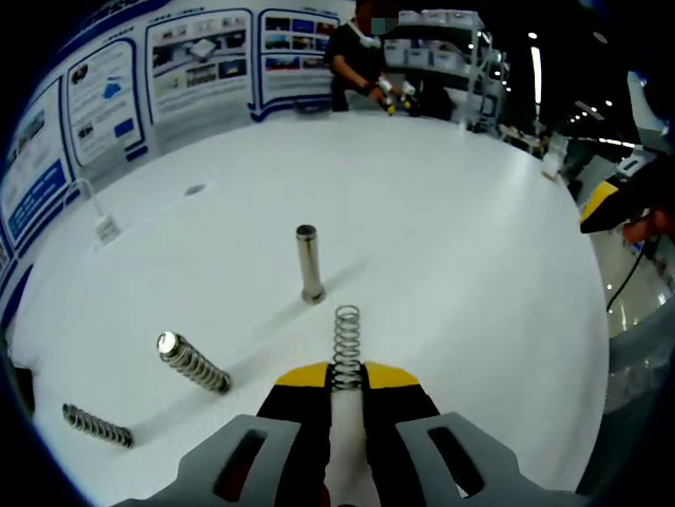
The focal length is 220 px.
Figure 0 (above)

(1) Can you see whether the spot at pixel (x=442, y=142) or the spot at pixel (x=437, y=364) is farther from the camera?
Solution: spot at pixel (x=442, y=142)
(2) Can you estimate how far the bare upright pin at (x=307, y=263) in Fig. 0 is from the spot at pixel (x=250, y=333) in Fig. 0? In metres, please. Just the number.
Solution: 0.062
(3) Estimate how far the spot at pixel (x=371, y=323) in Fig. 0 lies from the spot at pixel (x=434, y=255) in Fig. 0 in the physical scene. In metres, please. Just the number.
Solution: 0.095
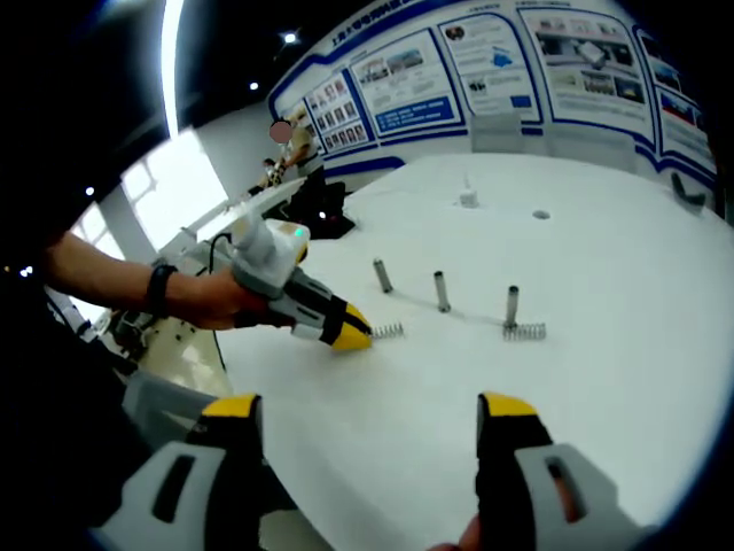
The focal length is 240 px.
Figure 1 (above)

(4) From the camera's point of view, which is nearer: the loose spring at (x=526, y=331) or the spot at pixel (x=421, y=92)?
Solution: loose spring at (x=526, y=331)
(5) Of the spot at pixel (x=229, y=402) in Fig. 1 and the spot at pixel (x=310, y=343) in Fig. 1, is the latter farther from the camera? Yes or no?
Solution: yes
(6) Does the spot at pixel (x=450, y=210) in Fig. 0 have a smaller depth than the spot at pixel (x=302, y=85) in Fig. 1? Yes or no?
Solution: yes
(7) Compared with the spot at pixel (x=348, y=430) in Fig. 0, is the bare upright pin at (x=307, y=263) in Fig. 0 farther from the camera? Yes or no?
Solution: yes
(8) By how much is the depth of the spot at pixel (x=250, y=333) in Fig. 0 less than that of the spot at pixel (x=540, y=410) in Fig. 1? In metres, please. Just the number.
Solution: 0.023
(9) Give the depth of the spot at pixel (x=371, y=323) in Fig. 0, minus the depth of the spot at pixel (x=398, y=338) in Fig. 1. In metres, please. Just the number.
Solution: -0.147
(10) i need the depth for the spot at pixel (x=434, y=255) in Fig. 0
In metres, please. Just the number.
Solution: 0.195
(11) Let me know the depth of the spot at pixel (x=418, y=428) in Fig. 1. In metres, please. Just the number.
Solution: 0.194
